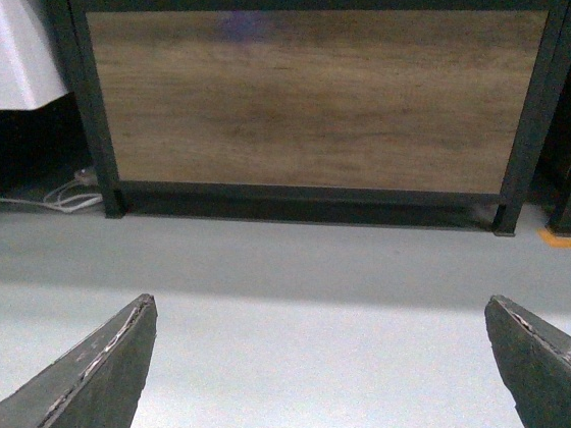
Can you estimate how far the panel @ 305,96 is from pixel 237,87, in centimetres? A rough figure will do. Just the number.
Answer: 16
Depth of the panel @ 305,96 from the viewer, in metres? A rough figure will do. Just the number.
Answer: 0.93
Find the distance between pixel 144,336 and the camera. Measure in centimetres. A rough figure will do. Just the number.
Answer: 9
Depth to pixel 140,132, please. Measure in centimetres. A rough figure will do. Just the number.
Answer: 102
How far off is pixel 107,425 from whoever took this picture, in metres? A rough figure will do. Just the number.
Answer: 0.08
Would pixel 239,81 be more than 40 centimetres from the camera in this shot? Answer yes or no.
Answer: Yes.
